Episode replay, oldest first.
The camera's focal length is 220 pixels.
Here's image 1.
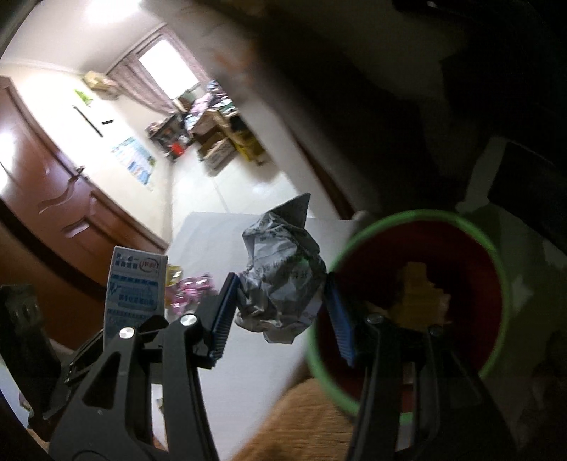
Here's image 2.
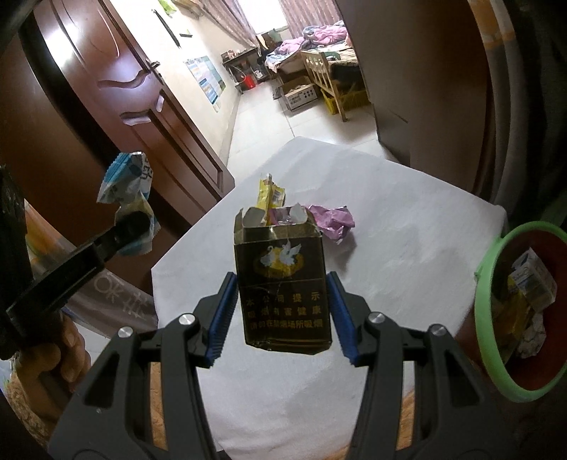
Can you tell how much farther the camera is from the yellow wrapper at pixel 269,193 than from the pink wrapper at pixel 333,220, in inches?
4 inches
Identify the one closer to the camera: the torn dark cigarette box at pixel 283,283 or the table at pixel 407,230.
the torn dark cigarette box
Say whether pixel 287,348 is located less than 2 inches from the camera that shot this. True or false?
false
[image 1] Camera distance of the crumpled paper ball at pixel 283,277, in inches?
4 inches
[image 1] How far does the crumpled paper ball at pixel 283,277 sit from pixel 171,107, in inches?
187 inches
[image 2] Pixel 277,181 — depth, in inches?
19 inches
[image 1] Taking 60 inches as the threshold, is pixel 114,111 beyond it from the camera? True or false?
true
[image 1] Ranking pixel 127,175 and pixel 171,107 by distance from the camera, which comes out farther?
pixel 171,107
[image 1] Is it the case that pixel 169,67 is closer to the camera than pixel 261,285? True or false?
false
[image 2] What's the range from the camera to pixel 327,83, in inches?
53 inches
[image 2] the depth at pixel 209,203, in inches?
37 inches
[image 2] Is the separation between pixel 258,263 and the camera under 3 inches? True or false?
false
